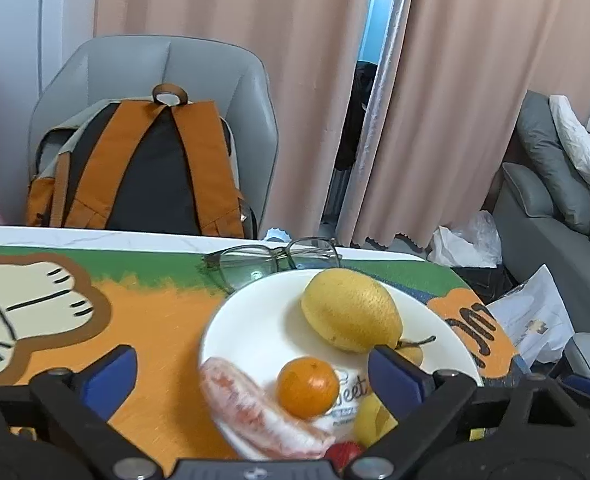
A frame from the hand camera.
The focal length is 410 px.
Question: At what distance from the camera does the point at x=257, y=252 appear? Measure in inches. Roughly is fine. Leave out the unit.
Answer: 15

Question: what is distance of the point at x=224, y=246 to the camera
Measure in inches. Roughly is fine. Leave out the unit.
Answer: 16

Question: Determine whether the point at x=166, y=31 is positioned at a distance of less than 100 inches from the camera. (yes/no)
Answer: yes

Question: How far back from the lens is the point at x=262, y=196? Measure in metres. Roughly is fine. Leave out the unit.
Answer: 0.70

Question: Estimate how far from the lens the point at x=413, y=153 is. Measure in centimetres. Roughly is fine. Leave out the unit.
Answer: 164

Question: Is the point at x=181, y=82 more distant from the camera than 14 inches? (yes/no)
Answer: yes

